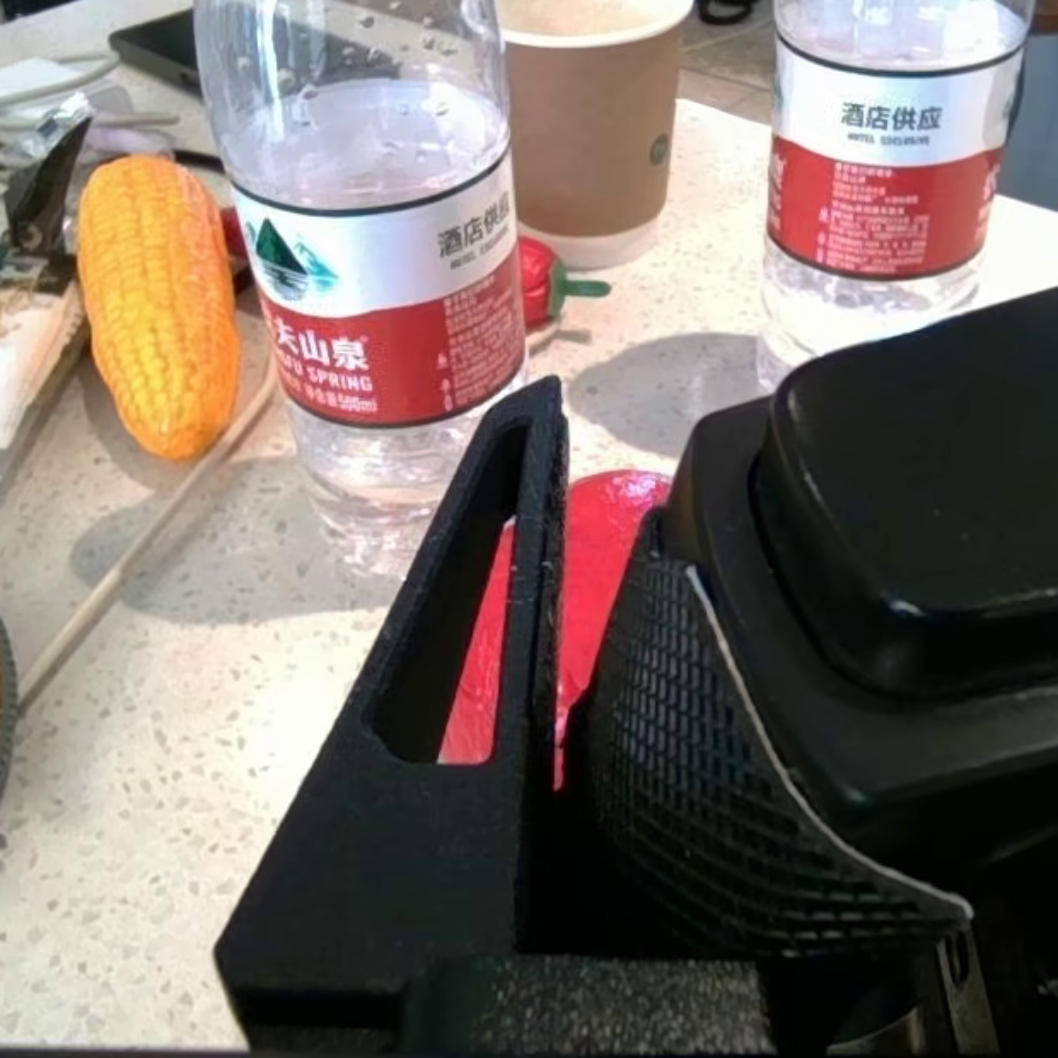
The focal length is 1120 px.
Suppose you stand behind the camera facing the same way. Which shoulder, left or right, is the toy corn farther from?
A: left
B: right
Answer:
B: right
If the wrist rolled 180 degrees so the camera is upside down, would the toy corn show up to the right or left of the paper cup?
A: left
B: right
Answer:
B: right
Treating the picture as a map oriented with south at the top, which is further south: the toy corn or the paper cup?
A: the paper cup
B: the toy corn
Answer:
A: the paper cup
